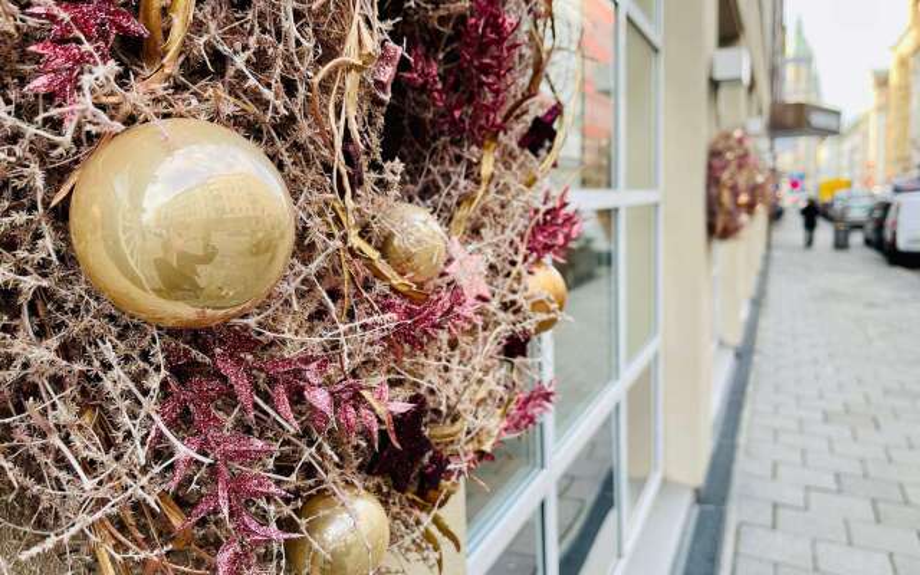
how far is it the glass window pane at <587, 322> to the paving stone at <811, 525>
Reply in plain English.
In the real scene, the glass window pane at <587, 322> and the paving stone at <811, 525> are separated by 1.22m, point to point.
Estimate how far from the lens the paving stone at <811, 525> is. Reply in plain English.
The paving stone at <811, 525> appears at a camera distance of 2.82m.
Can you tell how far the glass window pane at <587, 322> is from the camera? Reply in plain English.
In this image, the depth of the glass window pane at <587, 322> is roughly 2.12m.
How far away from the viewer does the surface at <509, 404> sit? Reply in plain English.
From where the picture was taken, the surface at <509, 404> is about 1.28m away.
What depth does the camera see the surface at <423, 112> at? Reply in plain English.
The surface at <423, 112> sits 1.24m from the camera.
